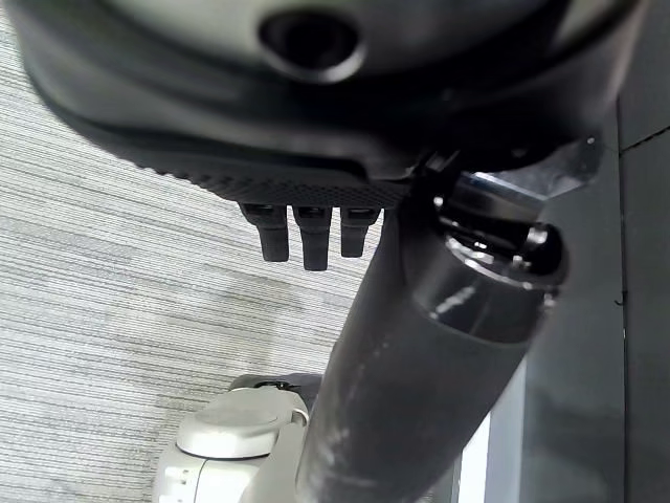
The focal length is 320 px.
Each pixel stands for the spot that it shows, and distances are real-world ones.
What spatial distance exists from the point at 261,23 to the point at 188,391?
62.4cm

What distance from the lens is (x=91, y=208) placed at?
54.7cm

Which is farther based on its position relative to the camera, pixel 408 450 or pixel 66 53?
pixel 408 450

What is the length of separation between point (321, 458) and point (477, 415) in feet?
0.184

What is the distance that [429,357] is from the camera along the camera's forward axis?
0.244 ft

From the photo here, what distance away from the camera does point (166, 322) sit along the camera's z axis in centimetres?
55.3

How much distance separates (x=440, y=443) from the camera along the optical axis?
0.085 metres

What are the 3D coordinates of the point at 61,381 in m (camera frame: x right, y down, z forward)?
(-0.462, 0.189, 0.506)

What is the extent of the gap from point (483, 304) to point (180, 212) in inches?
24.50

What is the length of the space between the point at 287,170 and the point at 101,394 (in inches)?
25.21

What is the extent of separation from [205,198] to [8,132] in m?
0.335

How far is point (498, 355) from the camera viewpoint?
0.071 meters

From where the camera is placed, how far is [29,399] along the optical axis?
49.3cm

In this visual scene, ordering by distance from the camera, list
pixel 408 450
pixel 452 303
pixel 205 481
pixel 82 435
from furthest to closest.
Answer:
1. pixel 82 435
2. pixel 205 481
3. pixel 408 450
4. pixel 452 303

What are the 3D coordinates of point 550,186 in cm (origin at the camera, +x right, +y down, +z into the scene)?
(4.0, -1.6, 6.4)

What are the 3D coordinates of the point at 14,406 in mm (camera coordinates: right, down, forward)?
(-526, 222, 487)

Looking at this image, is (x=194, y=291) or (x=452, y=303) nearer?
(x=452, y=303)

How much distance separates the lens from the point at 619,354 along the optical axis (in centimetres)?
60.8

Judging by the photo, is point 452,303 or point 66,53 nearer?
point 66,53

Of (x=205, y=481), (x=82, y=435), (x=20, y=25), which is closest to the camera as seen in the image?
(x=20, y=25)

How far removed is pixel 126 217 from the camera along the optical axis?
55.8cm

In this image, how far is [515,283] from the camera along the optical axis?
0.065 m
